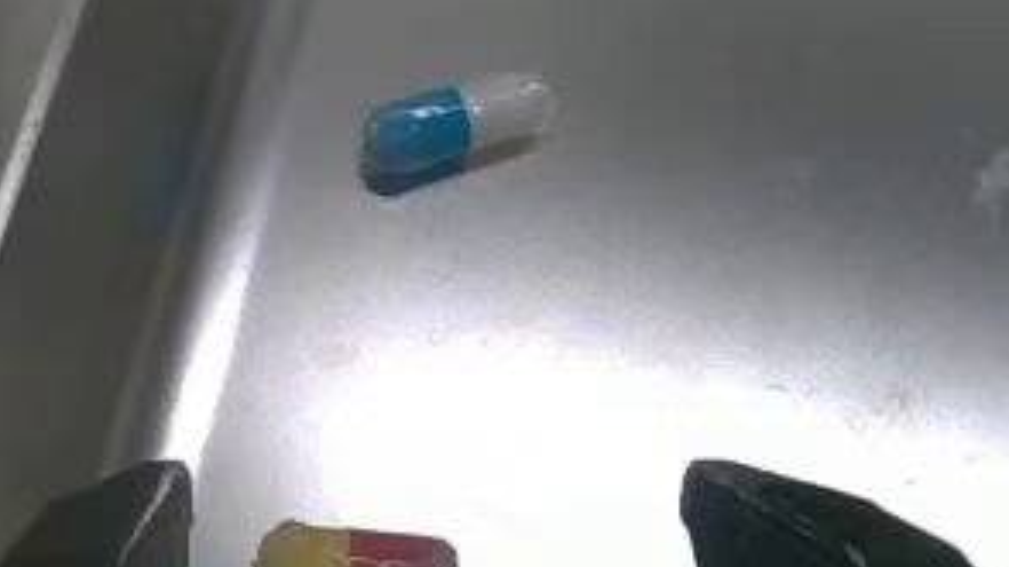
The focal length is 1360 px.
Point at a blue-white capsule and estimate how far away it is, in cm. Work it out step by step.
Pixel: (434, 132)
Endpoints: (361, 151), (553, 98)
Apparent span = √((553 − 361)² + (151 − 98)²) = 199 px
Actual span ≈ 2.3 cm
Depth = focal length × actual span / apparent span = 1360 × 2.3 / 199 = 15.7 cm
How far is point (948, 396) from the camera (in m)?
0.146
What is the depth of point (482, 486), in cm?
14.3
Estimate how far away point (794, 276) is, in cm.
15.2
